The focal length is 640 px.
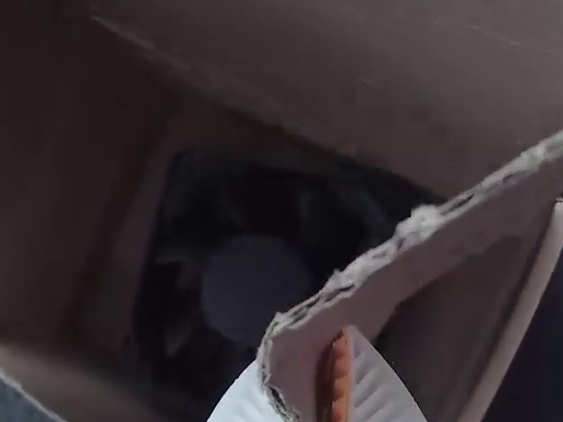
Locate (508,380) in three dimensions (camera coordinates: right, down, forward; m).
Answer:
(0.090, 0.067, 0.230)

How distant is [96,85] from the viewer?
226mm

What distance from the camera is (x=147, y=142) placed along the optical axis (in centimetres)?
27.3

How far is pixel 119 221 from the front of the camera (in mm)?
276

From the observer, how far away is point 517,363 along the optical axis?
231 mm

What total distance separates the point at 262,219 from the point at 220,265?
0.02 meters

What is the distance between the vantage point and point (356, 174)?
24.3cm

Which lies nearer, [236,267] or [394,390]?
[394,390]

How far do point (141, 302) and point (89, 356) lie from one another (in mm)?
35

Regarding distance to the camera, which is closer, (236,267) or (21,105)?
(21,105)

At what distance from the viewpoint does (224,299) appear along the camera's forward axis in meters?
0.23

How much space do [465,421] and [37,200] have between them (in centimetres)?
16.9

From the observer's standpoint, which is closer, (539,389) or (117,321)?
(539,389)

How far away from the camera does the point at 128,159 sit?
0.27 m

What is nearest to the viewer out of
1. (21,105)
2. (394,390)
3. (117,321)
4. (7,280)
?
(394,390)

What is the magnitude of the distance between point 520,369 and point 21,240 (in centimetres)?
20.2

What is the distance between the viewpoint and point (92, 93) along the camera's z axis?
22.6 cm

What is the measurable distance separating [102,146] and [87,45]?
5.0 centimetres

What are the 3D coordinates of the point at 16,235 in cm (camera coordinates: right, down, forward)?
(-10.1, 0.8, 21.9)

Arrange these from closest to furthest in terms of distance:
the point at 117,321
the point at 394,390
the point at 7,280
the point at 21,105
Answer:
the point at 394,390 < the point at 21,105 < the point at 7,280 < the point at 117,321

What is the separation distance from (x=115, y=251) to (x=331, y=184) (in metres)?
0.10

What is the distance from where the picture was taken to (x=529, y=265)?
0.16 metres

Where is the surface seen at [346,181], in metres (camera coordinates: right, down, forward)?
(0.024, -0.011, 0.239)
